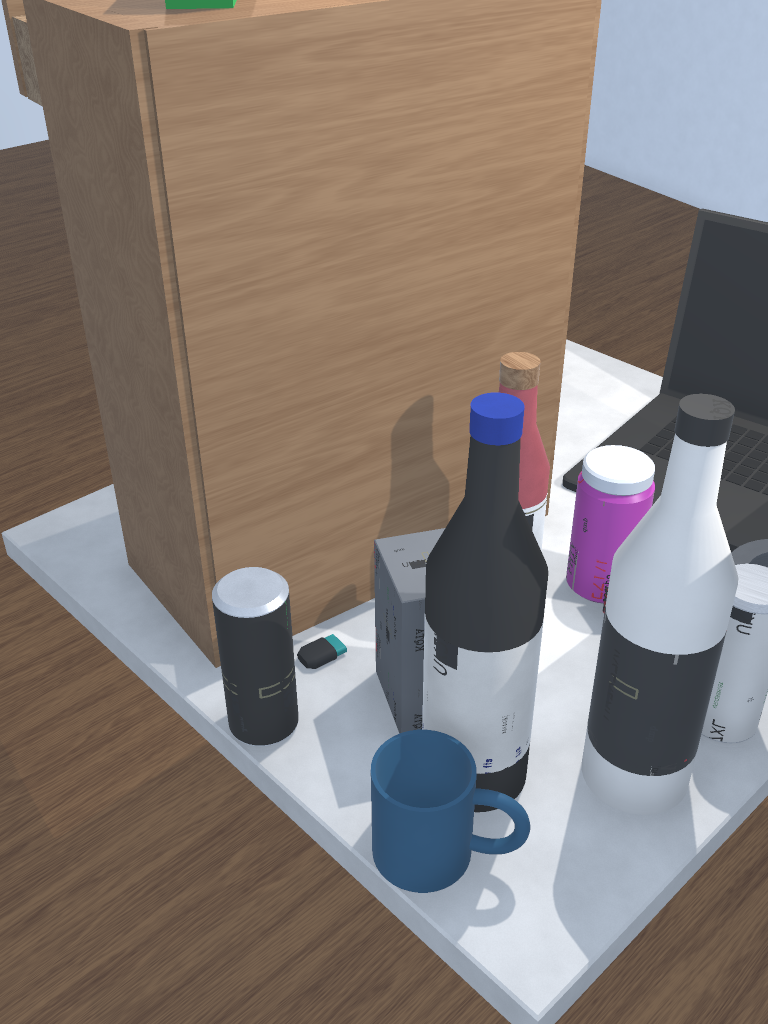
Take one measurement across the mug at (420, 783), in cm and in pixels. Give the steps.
Real size ≈ 9.7 cm
Endpoints: (395, 736), (466, 867)
Size in pixels = √((466 - 395)² + (867 - 736)²) = 149 px
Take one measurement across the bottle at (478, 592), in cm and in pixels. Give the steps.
Real size ≈ 7.3 cm
Endpoints: (425, 587), (545, 599)
Size in pixels = √((545 - 425)² + (599 - 587)²) = 121 px
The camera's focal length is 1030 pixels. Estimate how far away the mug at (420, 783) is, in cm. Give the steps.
Depth = focal length × real size / size in pixels = 1030 × 9.7 / 149 = 67.1 cm
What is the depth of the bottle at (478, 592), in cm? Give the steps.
Depth = focal length × real size / size in pixels = 1030 × 7.3 / 121 = 62.1 cm
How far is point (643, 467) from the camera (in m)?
0.838
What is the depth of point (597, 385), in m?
1.229
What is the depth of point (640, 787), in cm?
69.7
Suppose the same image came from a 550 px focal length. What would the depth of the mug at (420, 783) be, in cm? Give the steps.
Depth = focal length × real size / size in pixels = 550 × 9.7 / 149 = 35.8 cm
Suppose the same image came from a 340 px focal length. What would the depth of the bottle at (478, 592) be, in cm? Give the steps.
Depth = focal length × real size / size in pixels = 340 × 7.3 / 121 = 20.5 cm
